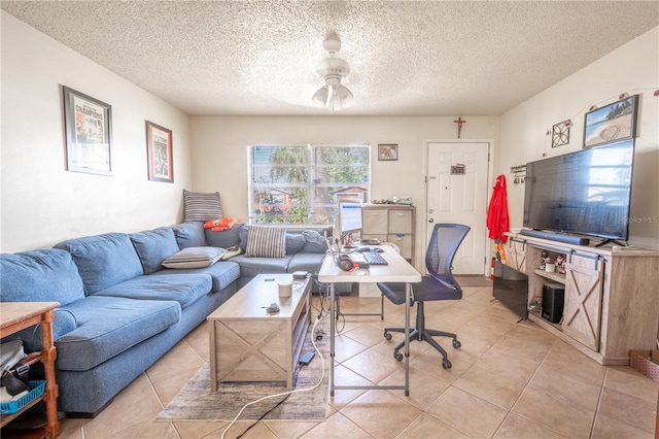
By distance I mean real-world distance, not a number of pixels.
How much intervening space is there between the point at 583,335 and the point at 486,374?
0.95 metres

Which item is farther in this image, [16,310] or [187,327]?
[187,327]

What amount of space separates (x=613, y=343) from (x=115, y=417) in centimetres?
324

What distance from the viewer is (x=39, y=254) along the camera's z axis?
6.14ft

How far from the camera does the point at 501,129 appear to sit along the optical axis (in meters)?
4.05

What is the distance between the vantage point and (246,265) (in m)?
3.27

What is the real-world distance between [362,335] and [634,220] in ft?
7.73

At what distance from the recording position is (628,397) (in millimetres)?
1642

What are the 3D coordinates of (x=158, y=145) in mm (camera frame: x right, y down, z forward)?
(-2157, -926, 3439)

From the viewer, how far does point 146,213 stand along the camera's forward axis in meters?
3.25

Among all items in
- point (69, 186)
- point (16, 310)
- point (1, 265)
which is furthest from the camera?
point (69, 186)

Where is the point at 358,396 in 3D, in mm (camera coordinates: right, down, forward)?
(178, 1073, 1660)

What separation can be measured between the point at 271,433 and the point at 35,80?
2.90m

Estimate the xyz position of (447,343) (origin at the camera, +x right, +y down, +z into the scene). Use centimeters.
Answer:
(99, 104, 230)

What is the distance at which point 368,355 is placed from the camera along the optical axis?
2.10m

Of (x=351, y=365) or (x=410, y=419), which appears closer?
(x=410, y=419)

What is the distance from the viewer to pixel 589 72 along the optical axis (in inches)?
100

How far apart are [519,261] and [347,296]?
190 cm

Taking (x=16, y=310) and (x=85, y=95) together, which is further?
(x=85, y=95)

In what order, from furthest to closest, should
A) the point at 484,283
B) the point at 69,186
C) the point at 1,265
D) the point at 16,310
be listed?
1. the point at 484,283
2. the point at 69,186
3. the point at 1,265
4. the point at 16,310

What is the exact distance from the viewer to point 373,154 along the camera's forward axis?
4215 millimetres

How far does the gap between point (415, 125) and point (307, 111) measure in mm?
1650

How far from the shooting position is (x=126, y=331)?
1611 mm
